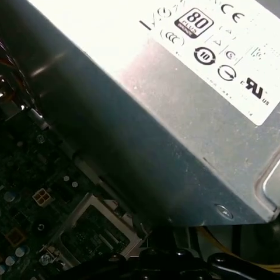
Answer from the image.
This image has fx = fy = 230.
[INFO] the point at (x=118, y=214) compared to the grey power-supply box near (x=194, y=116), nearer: the grey power-supply box near (x=194, y=116)
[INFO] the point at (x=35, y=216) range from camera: 17 cm
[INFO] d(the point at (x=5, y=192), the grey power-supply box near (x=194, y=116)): 17 cm
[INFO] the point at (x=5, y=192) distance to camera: 18 cm
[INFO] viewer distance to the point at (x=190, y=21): 7 cm
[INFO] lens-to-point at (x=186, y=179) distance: 7 cm
